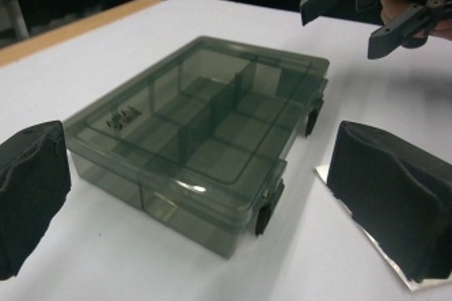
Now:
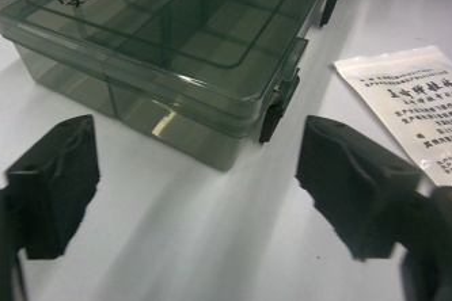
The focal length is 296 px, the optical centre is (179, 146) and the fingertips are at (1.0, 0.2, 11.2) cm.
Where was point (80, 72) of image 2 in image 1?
[112, 173]
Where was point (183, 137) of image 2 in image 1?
[194, 230]
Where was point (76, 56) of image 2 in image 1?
[109, 162]
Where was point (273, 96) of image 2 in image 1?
[262, 201]
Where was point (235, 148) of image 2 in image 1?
[234, 242]
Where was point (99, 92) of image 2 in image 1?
[128, 189]
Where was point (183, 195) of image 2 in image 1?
[194, 277]
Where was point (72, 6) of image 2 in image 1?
[117, 128]
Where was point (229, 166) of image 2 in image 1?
[231, 255]
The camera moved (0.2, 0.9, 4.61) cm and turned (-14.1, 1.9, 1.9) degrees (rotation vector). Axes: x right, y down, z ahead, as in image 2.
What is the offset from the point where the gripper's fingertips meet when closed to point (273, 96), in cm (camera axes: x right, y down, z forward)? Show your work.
Same point in image 1: (262, 201)
Lens distortion: small
Corrected for the turn = (262, 201) rotated by (14.1, -1.9, -1.9) degrees = (251, 125)
Disparity in y = 125 - 96 = 29 px
Pixels from centre = 125 - 146 = -21 px
Depth = (focal length * move down - pixels from centre * move ahead) / disparity = (296 * 0.9 - (-21) * 4.61) / 29 = (266.4 - (-96.81)) / 29 = 363.21 / 29 = 12.5 cm
Right of the camera = (x - centre x) * depth / focal length = (273 - 179) * 12.5 / 296 = 4.0 cm
Down from the camera = (y - centre y) * depth / focal length = (96 - 146) * 12.5 / 296 = -2.1 cm
Offset = (right, down, depth) - fingertips = (4.0, -2.1, 12.5) - (1.0, 0.2, 11.2) = (3.0, -2.3, 1.3) cm
Is that point where the fingertips would close? no
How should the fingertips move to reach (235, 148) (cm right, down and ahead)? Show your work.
Same point in image 1: (234, 242)
Lens distortion: small, but there's too little parallax to triangulate reliably
Estimated depth ~ 12.2 cm
Right of the camera = (x - centre x) * depth / focal length = (235 - 179) * 12.2 / 296 = 2.3 cm
Down from the camera = (y - centre y) * depth / focal length = (148 - 146) * 12.2 / 296 = 0.1 cm
Offset = (right, down, depth) - fingertips = (2.3, 0.1, 12.2) - (1.0, 0.2, 11.2) = (1.3, -0.1, 1.0) cm
Is that point where the fingertips would close? maybe
